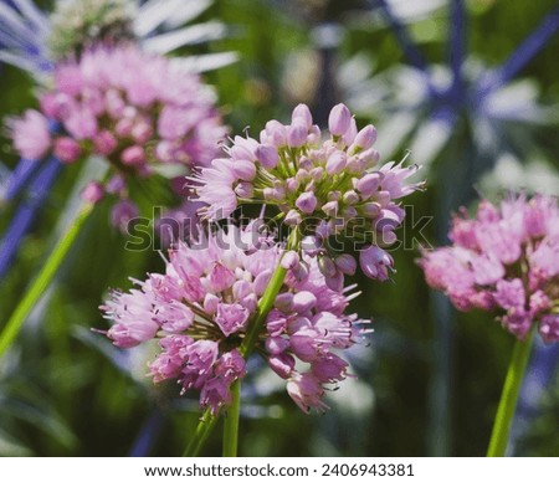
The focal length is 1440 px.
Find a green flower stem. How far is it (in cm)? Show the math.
Position in the image: (245, 353)
Opposite edges: (195, 455), (297, 229)
Apparent span = √((297 - 195)² + (455 - 229)²) = 248 px
Real span ≈ 4.3 cm
Depth = focal length · real span / apparent span = 1440 · 4.3 / 248 = 25.0 cm
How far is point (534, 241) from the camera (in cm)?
29.4
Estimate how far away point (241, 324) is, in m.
0.255
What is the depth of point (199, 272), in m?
0.267
